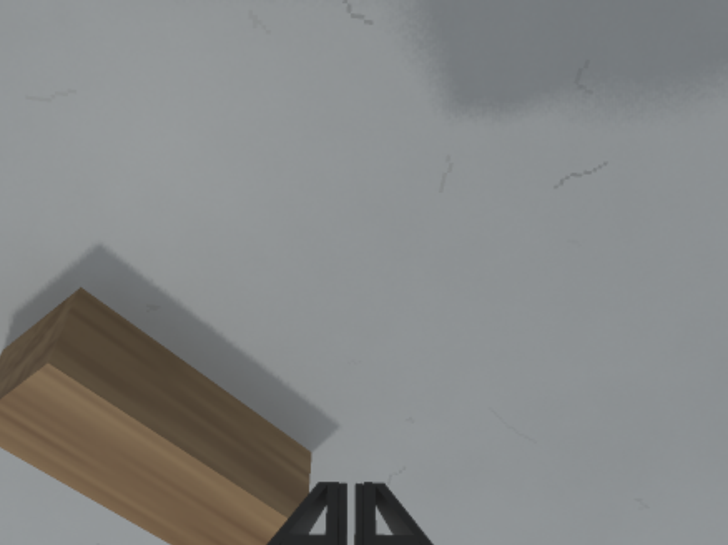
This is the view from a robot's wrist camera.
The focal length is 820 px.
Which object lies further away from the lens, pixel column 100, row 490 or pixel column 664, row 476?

Pixel column 664, row 476.

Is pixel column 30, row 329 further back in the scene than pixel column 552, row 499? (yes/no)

No.

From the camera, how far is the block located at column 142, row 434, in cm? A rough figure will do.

Roughly 17 cm.

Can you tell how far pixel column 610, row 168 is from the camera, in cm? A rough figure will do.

Roughly 16 cm.

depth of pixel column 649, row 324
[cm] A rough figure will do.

Roughly 18 cm.

